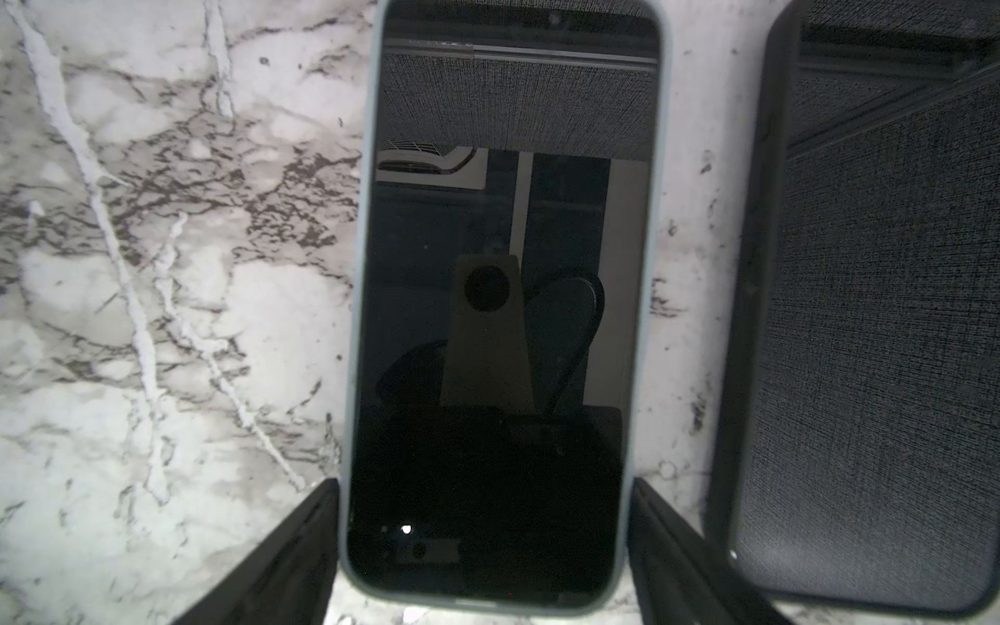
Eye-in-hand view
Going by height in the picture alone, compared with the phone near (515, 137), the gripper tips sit lower.
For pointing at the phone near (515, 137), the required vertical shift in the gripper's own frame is up.
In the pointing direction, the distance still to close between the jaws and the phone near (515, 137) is 1.4 inches.
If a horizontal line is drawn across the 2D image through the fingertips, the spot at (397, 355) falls above it.
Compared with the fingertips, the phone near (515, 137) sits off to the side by 0.4 inches to the right.
